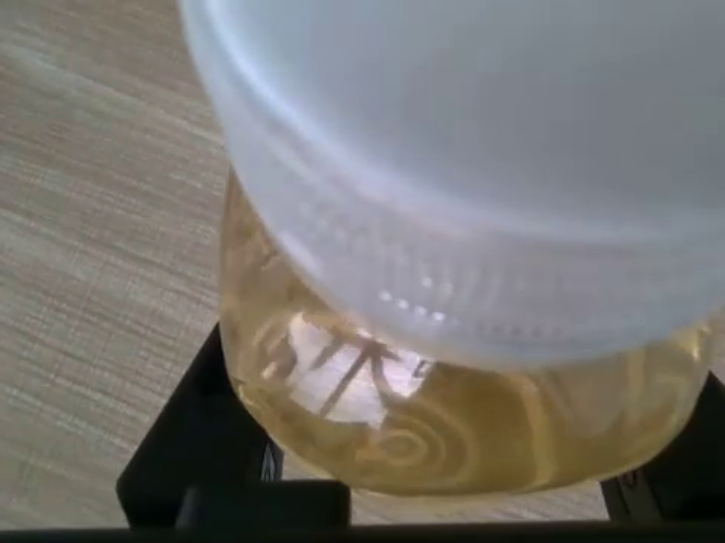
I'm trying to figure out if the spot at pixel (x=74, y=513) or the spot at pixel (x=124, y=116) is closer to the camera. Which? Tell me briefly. The spot at pixel (x=74, y=513) is the nearer one.
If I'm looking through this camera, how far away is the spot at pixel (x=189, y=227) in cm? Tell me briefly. That's 20.9 cm.
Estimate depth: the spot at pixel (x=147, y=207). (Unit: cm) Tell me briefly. It's about 21.2 cm away.
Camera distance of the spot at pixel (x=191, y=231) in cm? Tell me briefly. Somewhere near 20.8 cm.
